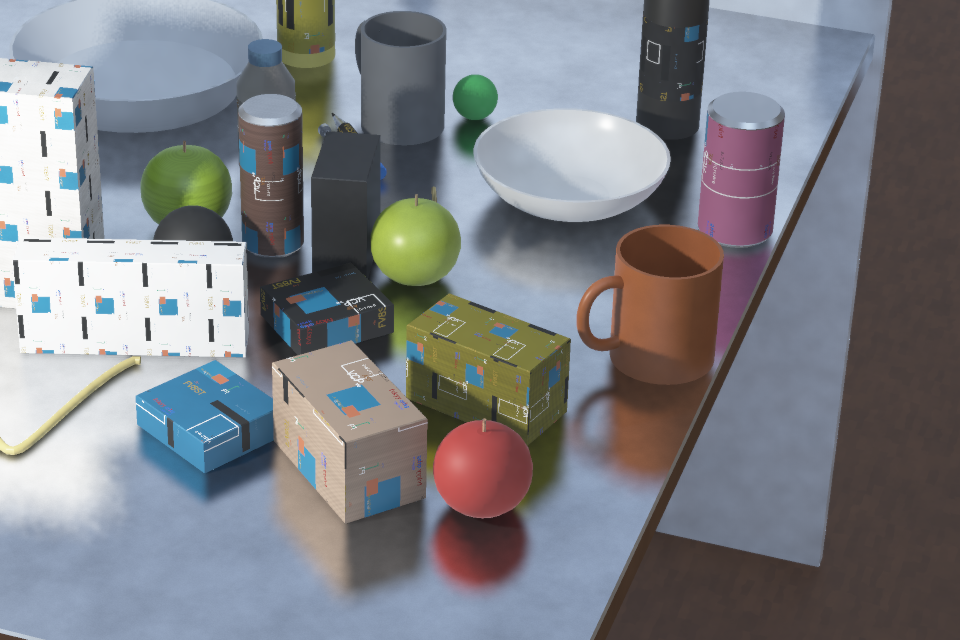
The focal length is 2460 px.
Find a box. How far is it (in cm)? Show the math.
Position in the image: (131, 297)
Edge pixels: (15, 295), (247, 299)
Span in the image = sqrt((247 - 15)^2 + (299 - 295)^2) = 232 px
Actual span: about 18.2 cm
Depth = focal length * actual span / span in the image = 2460 * 18.2 / 232 = 193.0 cm
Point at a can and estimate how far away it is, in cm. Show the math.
Position in the image: (271, 175)
Edge pixels: (269, 94), (274, 257)
Span in the image = sqrt((274 - 269)^2 + (257 - 94)^2) = 163 px
Actual span: about 14.0 cm
Depth = focal length * actual span / span in the image = 2460 * 14.0 / 163 = 211.3 cm
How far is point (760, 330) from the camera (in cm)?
272.7
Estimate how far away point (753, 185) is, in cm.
209.7
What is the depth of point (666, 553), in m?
2.879
